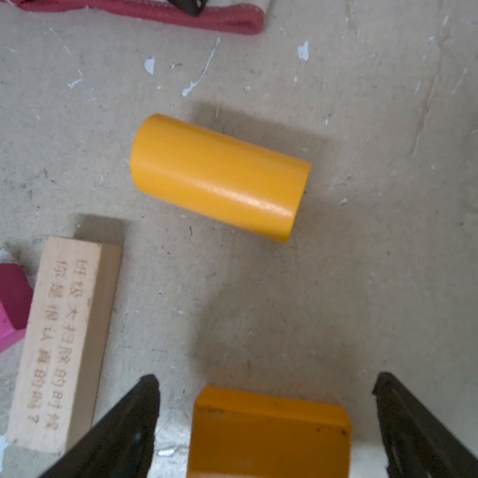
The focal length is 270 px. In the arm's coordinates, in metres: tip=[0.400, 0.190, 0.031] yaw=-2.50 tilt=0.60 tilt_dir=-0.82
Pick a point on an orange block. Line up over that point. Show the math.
Orange block: pixel (268, 434)
Going straight down, the gripper lands at: (266, 373)
Error right in the image ≈ 0.002 m
Error up in the image ≈ -0.016 m
Image right, in the arm's axes = (cos(yaw), sin(yaw)) = (cos(-2.50), sin(-2.50)) = (-0.801, -0.598)
Image up, in the arm's axes = (-sin(yaw), cos(yaw)) = (0.598, -0.801)
Move = error right × image right + error up × image up = 0.002 × (-0.801, -0.598) + (-0.016) × (0.598, -0.801) = (-0.011, 0.012) m
Goal = tip + move = (0.400, 0.190) + (-0.011, 0.012) = (0.389, 0.202) m
Length of the move = √((-0.011)² + 0.012²) = 0.016 m
Lined up before moving (within 0.02 m)? 0.016 < 0.02, so yes
